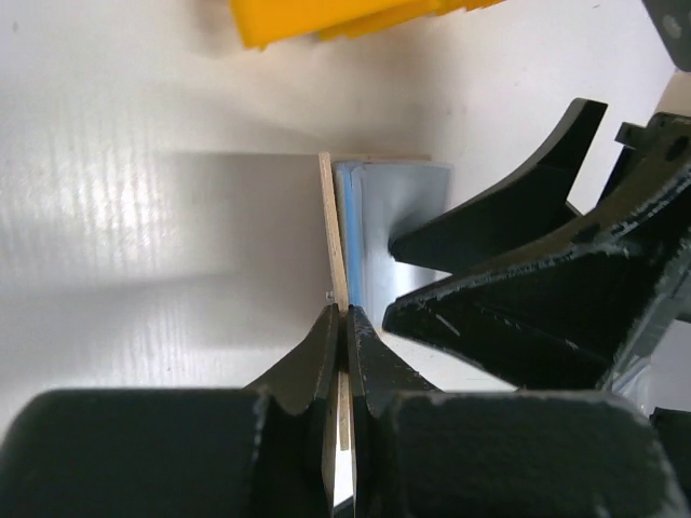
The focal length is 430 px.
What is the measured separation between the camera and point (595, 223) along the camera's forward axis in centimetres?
13.7

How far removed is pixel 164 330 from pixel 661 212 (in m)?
0.176

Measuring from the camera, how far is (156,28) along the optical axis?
150 mm

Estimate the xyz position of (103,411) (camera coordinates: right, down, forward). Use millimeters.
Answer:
(-19, 11, 33)

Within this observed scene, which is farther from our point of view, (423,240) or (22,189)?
(423,240)

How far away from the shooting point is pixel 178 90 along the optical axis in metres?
0.158

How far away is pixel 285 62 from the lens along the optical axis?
0.186 metres

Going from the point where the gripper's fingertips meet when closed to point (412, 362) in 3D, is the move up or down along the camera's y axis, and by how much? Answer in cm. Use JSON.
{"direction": "down", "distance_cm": 4.6}

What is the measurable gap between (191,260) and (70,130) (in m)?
0.061

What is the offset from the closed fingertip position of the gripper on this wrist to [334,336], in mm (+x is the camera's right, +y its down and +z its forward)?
(-2, 2, -36)

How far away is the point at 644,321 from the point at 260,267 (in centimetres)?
14.7

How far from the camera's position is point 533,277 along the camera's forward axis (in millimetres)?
146

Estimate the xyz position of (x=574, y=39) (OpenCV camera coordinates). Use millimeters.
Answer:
(197, -198, 365)

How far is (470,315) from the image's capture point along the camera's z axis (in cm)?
15.8

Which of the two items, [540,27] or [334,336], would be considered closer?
[334,336]

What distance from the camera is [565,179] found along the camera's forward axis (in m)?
0.203

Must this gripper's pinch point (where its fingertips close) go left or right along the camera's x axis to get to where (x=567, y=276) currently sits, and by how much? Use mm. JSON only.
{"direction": "right", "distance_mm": 75}

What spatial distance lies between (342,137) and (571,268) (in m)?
0.125

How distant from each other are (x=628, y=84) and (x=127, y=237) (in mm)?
538

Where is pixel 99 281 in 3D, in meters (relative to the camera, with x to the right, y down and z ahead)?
(-0.089, 0.005, 0.150)

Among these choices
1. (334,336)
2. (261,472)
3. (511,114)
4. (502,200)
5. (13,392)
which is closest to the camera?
(261,472)

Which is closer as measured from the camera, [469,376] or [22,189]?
[22,189]

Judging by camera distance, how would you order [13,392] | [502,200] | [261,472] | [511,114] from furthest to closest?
[511,114] > [502,200] > [13,392] > [261,472]

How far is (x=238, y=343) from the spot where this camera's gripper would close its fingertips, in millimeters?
66

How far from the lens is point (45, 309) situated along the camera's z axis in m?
0.140

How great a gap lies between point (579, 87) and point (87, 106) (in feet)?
1.320

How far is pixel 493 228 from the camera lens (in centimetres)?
21.9
